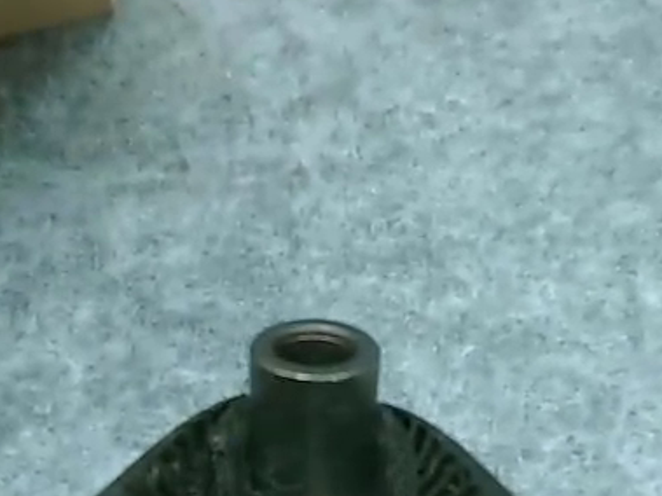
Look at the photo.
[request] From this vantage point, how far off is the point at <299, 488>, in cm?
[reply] 11.3
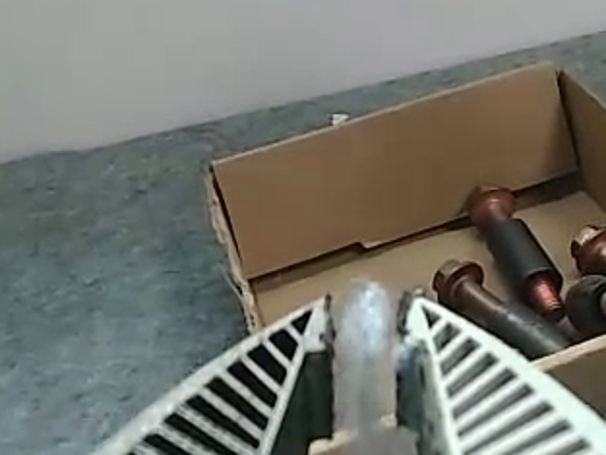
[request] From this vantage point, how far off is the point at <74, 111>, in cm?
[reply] 48.1
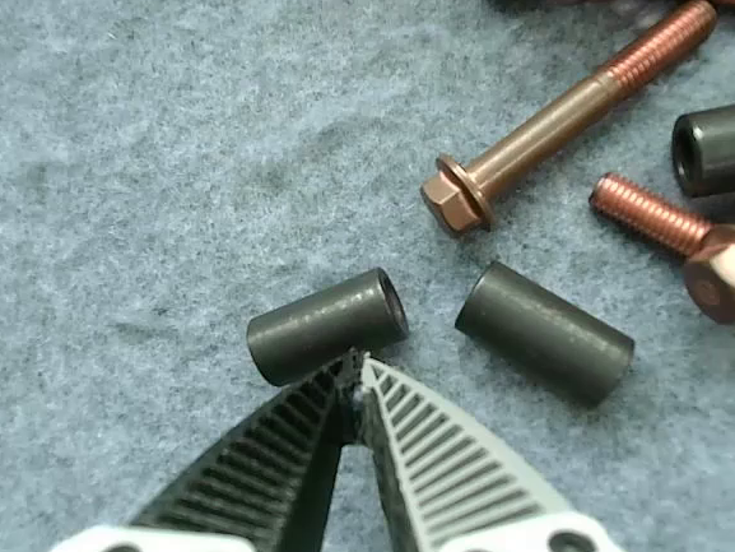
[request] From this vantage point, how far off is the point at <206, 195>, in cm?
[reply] 15.6
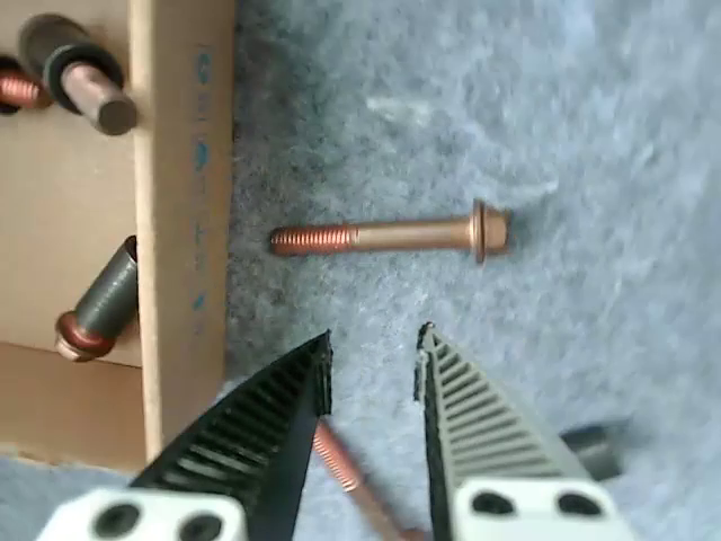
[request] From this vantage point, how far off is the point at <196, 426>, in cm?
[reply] 9.4
